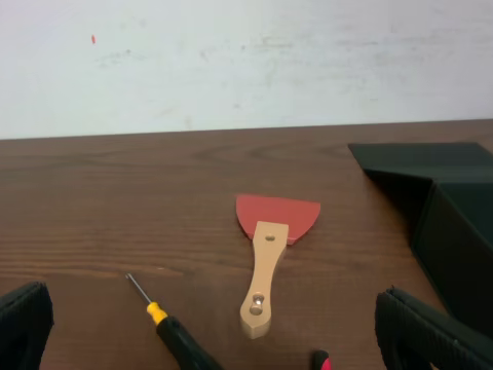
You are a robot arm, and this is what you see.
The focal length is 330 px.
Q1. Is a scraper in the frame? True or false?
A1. True.

